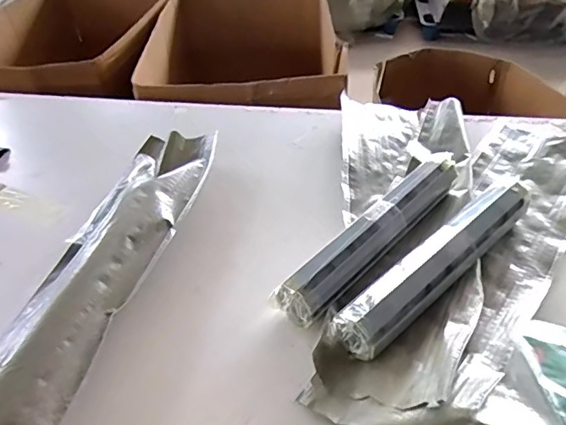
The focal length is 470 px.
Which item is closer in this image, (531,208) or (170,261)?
(170,261)

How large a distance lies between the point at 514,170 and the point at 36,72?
143.8cm

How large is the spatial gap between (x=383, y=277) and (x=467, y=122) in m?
0.600

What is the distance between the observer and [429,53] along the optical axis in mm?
2214

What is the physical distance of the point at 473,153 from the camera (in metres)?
1.042

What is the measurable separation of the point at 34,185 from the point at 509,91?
6.662 feet

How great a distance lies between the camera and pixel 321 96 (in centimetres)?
138.4

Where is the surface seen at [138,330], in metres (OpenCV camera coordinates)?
(-0.207, 0.169, 0.667)

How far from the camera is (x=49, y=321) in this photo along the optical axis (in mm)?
625

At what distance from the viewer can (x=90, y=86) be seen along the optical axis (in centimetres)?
161.1

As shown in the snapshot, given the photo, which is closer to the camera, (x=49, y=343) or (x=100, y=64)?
(x=49, y=343)

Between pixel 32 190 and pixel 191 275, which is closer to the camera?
pixel 191 275

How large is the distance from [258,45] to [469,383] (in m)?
1.899

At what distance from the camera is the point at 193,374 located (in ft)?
2.146

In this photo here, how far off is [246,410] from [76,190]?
84.0 centimetres

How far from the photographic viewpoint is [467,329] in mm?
662

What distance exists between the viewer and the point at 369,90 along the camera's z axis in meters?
2.169

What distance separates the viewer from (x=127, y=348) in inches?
25.26

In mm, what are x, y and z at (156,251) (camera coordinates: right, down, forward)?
(-213, 65, 785)

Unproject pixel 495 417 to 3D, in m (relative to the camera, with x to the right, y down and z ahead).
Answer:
(0.250, 0.242, 0.570)

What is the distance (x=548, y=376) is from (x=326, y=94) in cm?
96.1

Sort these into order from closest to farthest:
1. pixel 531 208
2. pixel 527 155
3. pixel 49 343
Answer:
pixel 49 343 < pixel 531 208 < pixel 527 155

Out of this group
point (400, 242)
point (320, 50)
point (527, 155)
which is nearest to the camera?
point (400, 242)
